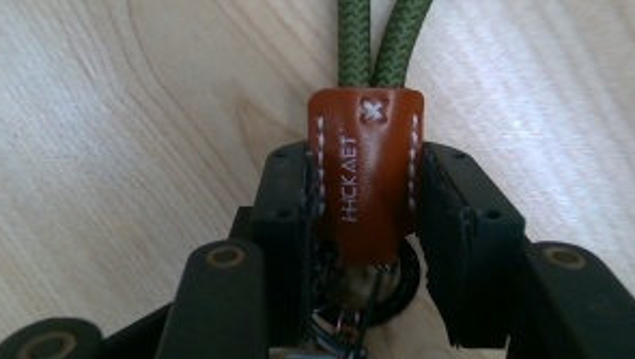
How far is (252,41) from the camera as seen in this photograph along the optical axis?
110mm

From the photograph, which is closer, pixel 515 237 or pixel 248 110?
pixel 515 237

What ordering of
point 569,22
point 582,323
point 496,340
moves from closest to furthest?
1. point 582,323
2. point 496,340
3. point 569,22

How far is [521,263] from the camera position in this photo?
7.2cm

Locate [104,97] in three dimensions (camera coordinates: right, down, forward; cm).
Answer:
(-5.2, -2.0, 11.4)

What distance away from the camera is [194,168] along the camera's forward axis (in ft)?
0.381

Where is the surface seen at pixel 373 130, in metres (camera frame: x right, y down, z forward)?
(0.010, -0.009, 0.084)

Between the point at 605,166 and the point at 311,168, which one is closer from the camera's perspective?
the point at 311,168

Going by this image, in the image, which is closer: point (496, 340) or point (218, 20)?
point (496, 340)

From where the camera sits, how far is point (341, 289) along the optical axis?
0.324ft

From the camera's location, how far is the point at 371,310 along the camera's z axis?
108 millimetres

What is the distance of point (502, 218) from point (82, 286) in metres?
0.105

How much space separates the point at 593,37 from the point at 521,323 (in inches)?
2.86

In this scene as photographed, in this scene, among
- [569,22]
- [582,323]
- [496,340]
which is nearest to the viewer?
[582,323]

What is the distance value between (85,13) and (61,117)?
0.085 ft

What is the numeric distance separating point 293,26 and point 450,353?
9.1cm

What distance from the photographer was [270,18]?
0.109m

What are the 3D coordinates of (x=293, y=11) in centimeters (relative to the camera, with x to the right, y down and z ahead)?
(-0.6, -4.0, 10.8)

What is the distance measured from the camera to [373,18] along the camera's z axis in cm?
10.8

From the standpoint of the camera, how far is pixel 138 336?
6.7 cm

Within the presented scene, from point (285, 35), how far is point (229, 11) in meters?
0.014

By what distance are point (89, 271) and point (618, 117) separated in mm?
137

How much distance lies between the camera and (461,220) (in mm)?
74
